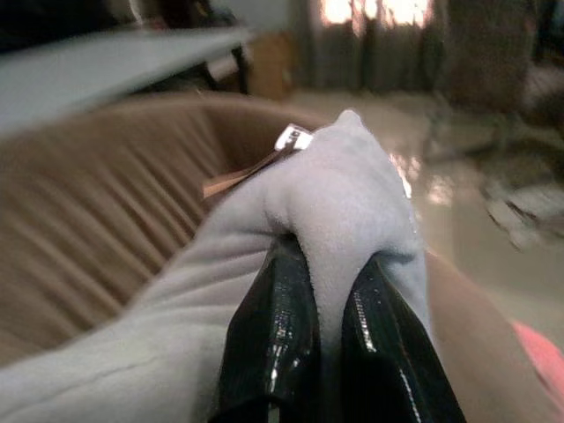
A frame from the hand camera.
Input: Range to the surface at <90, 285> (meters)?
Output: 0.397m
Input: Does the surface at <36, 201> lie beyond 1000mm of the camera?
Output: nope
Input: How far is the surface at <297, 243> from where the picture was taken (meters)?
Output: 0.077m
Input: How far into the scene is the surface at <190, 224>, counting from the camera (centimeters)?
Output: 53.0cm
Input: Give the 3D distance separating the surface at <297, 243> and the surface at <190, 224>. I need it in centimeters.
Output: 47.4cm
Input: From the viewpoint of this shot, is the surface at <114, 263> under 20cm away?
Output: nope
